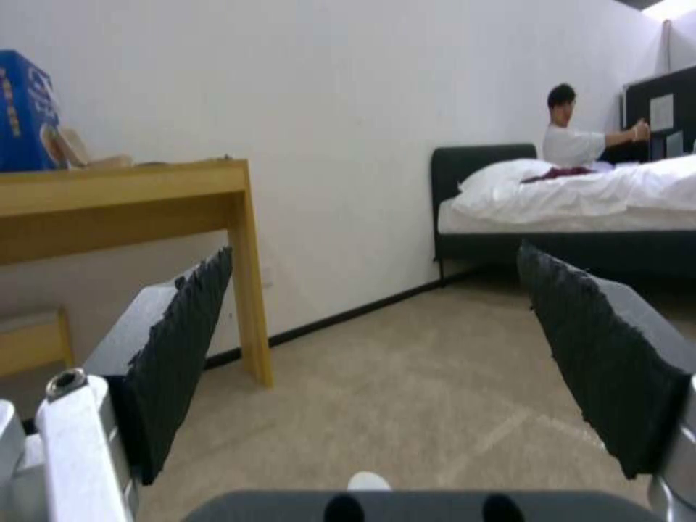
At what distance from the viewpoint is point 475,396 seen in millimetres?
1303

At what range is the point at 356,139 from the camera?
93.71 inches

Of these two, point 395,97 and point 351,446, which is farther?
point 395,97

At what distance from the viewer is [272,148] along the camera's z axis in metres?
2.072

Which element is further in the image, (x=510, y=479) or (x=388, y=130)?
(x=388, y=130)

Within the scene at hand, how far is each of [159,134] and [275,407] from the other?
1.187m

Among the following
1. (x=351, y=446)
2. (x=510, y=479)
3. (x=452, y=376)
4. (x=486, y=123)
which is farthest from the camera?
(x=486, y=123)

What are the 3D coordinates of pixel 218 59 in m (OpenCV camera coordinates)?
(-0.714, -0.825, 1.893)

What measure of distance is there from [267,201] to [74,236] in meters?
0.922

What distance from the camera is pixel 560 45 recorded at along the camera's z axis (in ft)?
12.135

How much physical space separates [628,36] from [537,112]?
2303 mm

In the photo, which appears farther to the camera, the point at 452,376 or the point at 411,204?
the point at 411,204

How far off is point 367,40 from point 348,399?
1848 mm

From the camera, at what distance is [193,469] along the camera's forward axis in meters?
1.130

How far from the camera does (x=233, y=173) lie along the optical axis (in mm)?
1526

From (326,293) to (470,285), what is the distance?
1.207 metres

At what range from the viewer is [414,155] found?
8.712 feet

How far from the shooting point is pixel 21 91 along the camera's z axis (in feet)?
3.872

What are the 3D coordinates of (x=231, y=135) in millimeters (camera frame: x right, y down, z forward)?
(-659, -525, 1948)

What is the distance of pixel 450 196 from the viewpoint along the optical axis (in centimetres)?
279.8

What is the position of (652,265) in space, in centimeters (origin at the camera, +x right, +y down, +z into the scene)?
(151.1, 1.5, 174.2)

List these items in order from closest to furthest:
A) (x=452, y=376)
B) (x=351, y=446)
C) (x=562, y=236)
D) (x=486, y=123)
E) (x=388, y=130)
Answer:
1. (x=351, y=446)
2. (x=452, y=376)
3. (x=562, y=236)
4. (x=388, y=130)
5. (x=486, y=123)

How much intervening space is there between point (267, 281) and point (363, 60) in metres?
1.299
